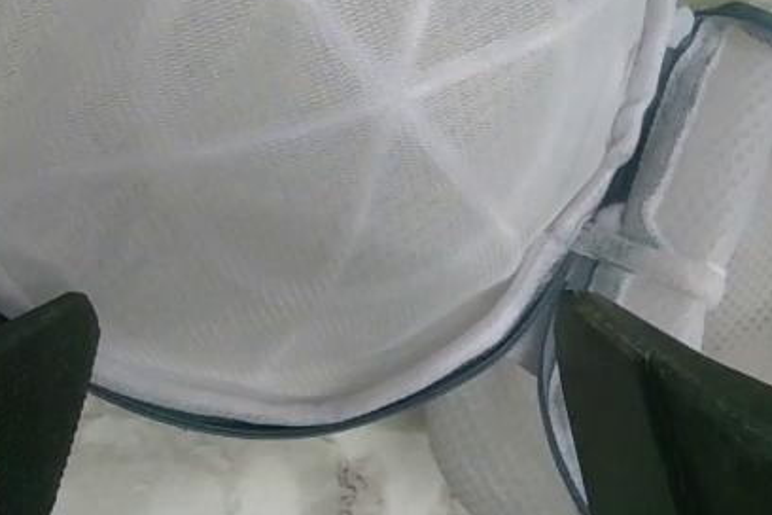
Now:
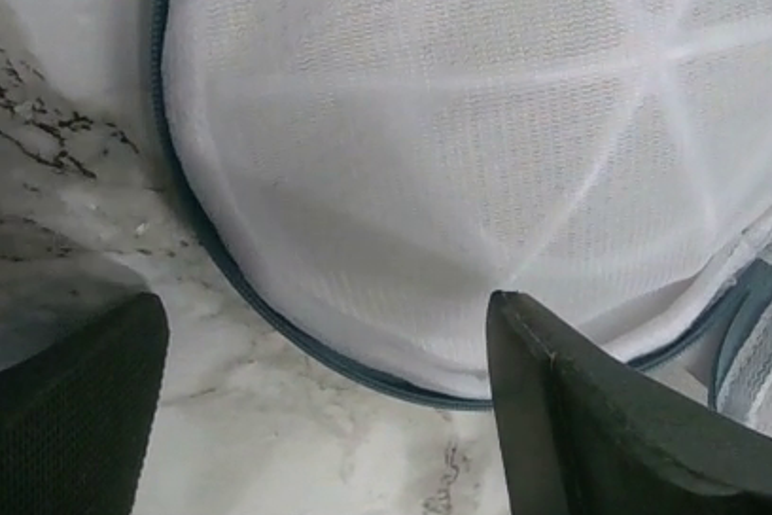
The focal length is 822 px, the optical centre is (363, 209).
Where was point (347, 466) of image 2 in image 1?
[233, 503]
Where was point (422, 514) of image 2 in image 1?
out of view
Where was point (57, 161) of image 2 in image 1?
out of view
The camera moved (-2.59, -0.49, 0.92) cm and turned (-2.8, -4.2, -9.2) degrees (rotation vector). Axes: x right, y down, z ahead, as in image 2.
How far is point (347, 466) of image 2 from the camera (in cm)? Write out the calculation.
In image 1: (233, 503)
Lens distortion: small
With the camera's turn undone = (233, 503) rotated by (2.8, 4.2, 9.2) degrees = (255, 437)
Disparity in x = 255 - 347 = -92 px
Pixels from centre = 255 - 363 = -108 px
Depth = (focal length * move right - pixels from centre * move ahead) / disparity = (822 * (-2.59) - (-108) * 0.92) / (-92) = (-2128.98 - (-99.36)) / (-92) = -2029.62 / (-92) = 22.1 cm
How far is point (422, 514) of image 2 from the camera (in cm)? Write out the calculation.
In image 1: out of view, so can't triangulate
Estimated depth ~ 25.6 cm
